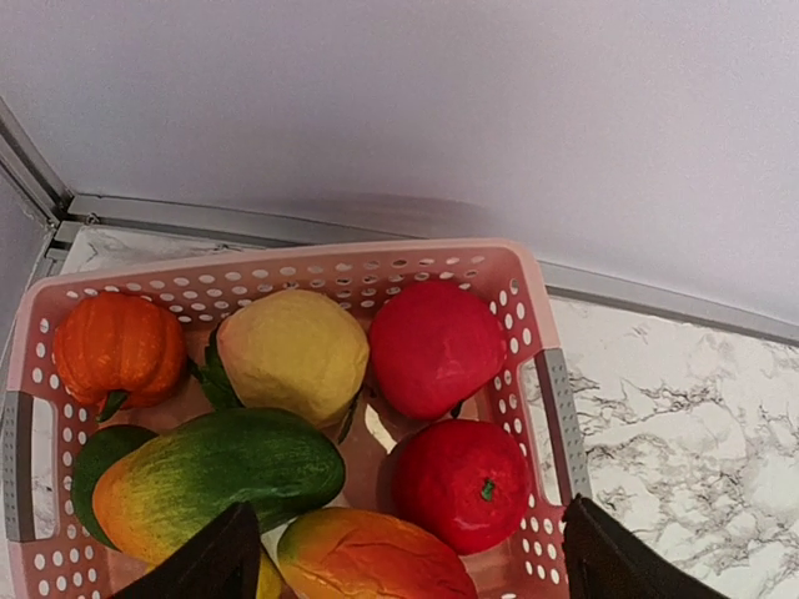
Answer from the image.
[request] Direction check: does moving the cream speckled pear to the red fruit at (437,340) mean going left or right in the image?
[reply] Right.
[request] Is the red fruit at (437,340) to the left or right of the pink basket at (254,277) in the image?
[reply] Right.
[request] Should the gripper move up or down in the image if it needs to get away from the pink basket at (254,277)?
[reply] Down.
